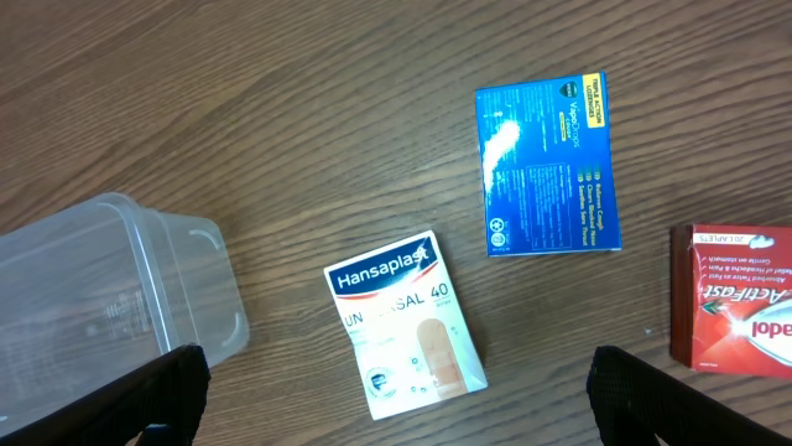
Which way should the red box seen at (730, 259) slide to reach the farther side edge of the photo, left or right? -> left
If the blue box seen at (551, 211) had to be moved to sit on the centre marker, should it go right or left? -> left
